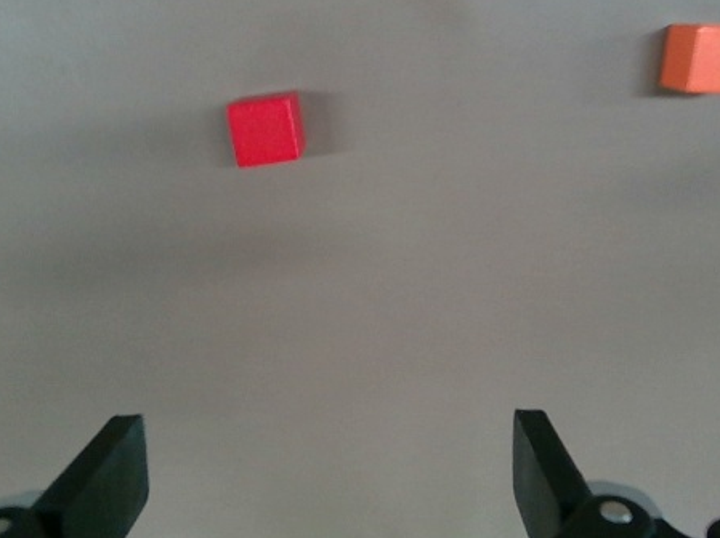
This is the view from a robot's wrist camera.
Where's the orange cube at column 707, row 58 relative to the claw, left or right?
Right.
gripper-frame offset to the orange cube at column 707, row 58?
25.6 centimeters to the right, then 13.3 centimeters up, then 30.1 centimeters forward.
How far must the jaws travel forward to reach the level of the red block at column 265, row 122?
30.8 centimeters.
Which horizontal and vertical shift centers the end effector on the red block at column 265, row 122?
7.0 centimeters to the left, then 8.6 centimeters up.
